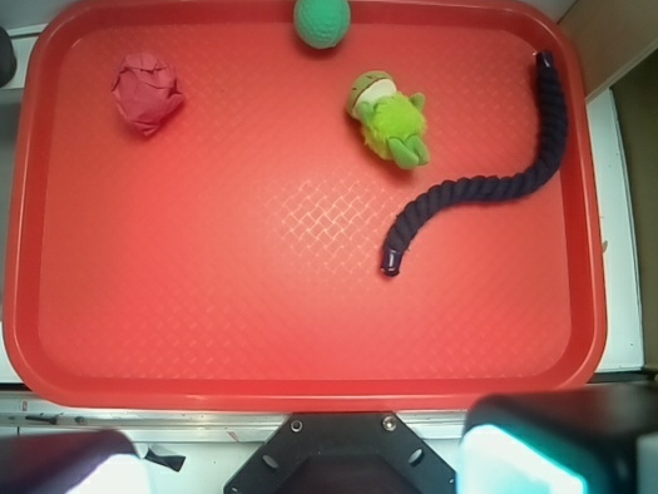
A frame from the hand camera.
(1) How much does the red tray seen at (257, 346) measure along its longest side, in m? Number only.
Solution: 0.418
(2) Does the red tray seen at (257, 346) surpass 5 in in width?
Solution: Yes.
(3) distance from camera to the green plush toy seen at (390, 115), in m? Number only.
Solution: 0.276
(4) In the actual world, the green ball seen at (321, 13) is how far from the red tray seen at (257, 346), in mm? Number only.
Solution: 239
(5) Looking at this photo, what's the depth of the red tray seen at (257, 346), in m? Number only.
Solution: 0.291
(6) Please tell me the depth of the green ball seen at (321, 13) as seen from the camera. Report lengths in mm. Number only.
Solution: 282
